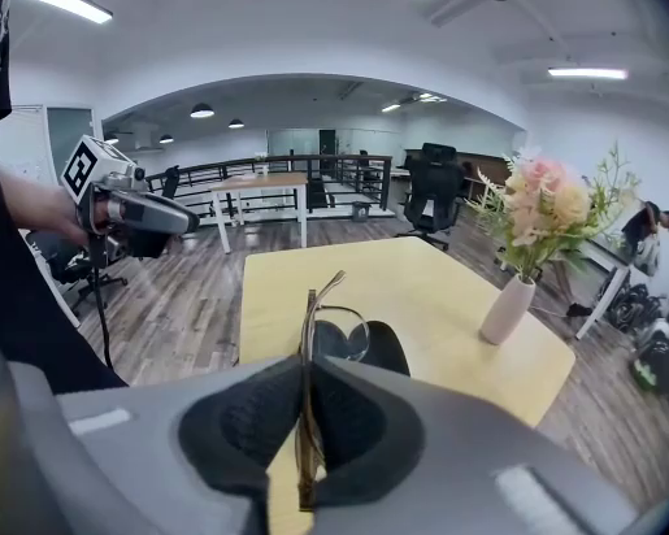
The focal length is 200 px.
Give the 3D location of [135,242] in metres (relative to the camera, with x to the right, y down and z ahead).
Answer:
(-0.271, -0.033, 0.188)

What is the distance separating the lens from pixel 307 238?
2.434m

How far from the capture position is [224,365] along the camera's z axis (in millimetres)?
959

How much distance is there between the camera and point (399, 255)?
588 mm

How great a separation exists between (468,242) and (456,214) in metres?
1.027

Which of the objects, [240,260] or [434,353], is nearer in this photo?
[434,353]

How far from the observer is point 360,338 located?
0.972 ft

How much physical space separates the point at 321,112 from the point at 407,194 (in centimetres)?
346.8

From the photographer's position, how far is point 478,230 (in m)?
3.231

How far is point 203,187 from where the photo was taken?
2.797 meters

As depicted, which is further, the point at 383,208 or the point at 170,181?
the point at 383,208

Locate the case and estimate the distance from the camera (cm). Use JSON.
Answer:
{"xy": [391, 349], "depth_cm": 26.5}

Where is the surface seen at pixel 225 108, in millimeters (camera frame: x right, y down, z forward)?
(-2410, -3687, 3279)

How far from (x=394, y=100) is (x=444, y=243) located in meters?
4.344

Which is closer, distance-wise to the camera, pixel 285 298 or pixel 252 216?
pixel 285 298

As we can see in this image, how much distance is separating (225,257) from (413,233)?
2.252 meters

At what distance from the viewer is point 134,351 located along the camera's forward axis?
87.0 centimetres

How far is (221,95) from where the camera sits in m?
3.075
